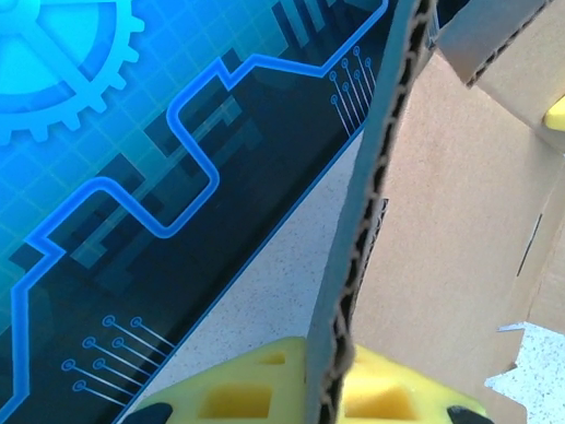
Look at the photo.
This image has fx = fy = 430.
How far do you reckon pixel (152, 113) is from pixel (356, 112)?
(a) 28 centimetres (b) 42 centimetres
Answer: (b) 42 centimetres
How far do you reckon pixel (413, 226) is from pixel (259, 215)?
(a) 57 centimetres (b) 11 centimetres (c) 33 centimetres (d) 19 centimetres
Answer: (a) 57 centimetres
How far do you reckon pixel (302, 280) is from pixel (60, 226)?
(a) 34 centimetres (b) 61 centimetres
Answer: (a) 34 centimetres
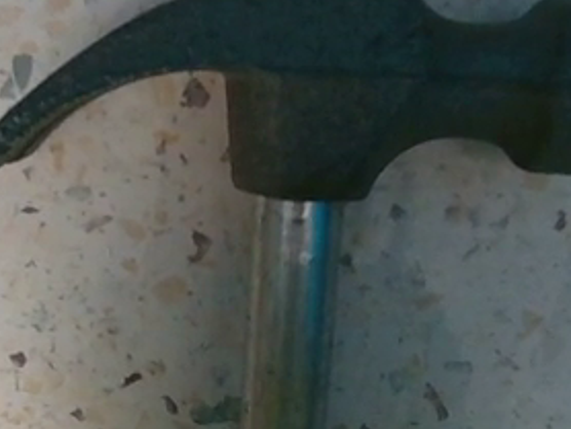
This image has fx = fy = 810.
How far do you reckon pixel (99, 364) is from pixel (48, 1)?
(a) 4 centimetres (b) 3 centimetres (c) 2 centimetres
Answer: (a) 4 centimetres
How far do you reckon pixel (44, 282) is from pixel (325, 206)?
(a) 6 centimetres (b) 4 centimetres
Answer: (b) 4 centimetres
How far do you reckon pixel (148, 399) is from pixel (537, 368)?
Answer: 5 centimetres
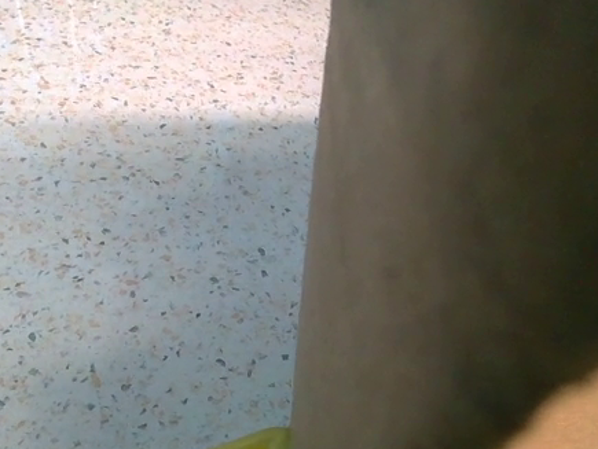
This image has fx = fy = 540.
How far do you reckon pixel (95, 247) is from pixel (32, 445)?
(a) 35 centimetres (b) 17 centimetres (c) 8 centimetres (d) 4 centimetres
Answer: (c) 8 centimetres
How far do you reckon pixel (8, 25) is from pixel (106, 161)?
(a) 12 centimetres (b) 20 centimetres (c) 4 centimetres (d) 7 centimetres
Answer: (a) 12 centimetres
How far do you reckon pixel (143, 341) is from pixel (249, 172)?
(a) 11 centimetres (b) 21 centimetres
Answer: (a) 11 centimetres
